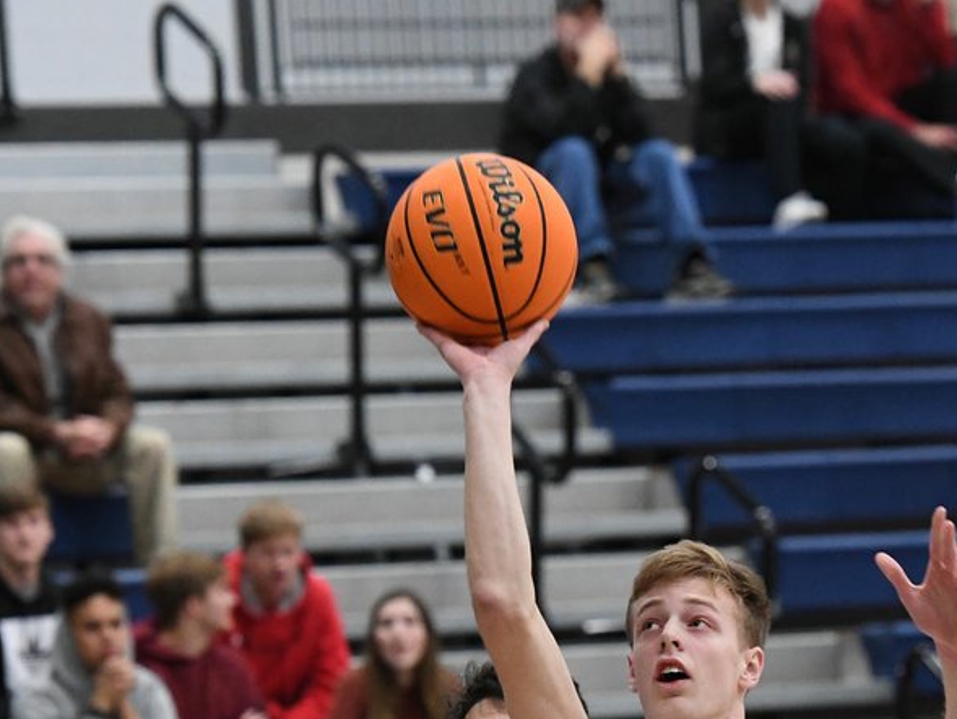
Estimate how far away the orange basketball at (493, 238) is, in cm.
649.1
